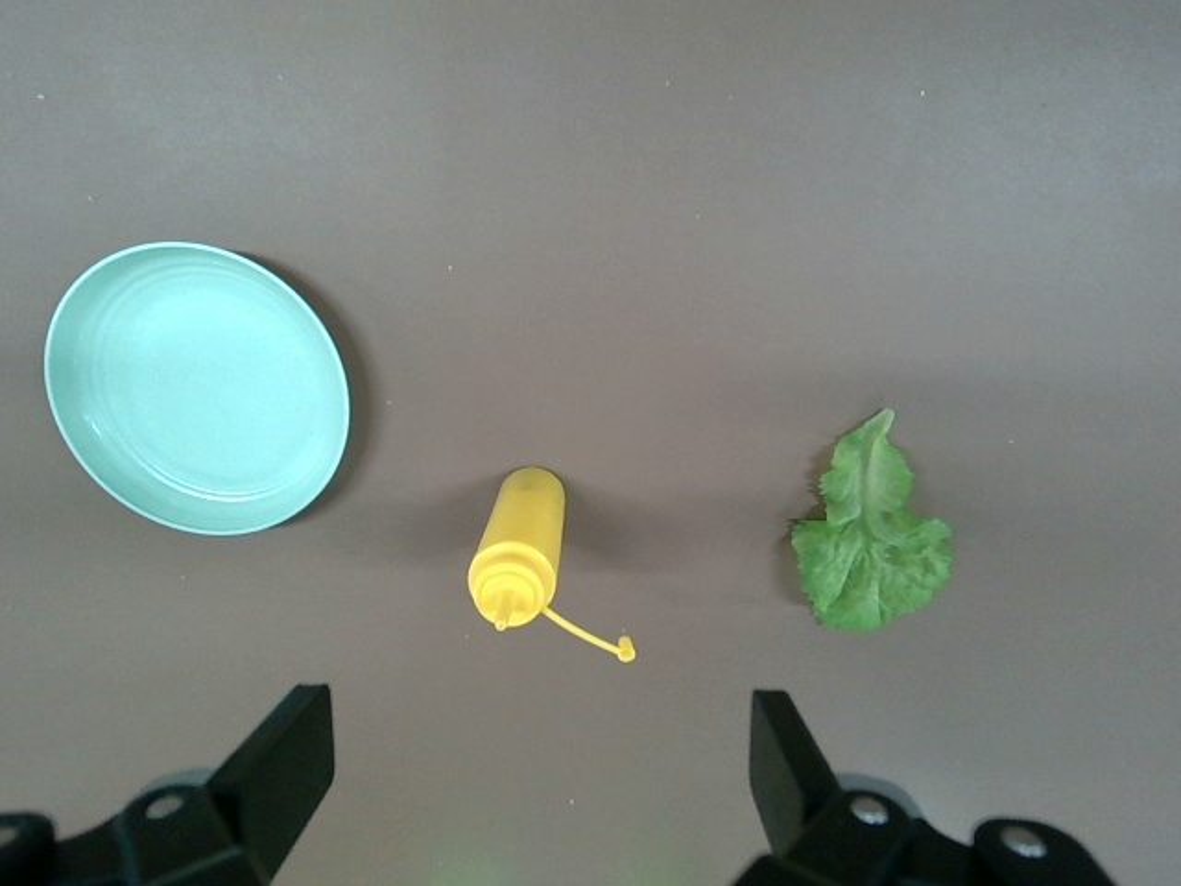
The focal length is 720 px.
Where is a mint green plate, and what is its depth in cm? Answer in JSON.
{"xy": [198, 388], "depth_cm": 48.7}
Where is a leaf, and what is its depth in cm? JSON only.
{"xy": [875, 562], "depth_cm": 52.5}
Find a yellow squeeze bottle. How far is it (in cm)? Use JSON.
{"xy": [513, 567], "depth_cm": 37.3}
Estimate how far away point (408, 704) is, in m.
0.570
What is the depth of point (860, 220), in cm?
46.3
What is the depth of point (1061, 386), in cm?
49.8
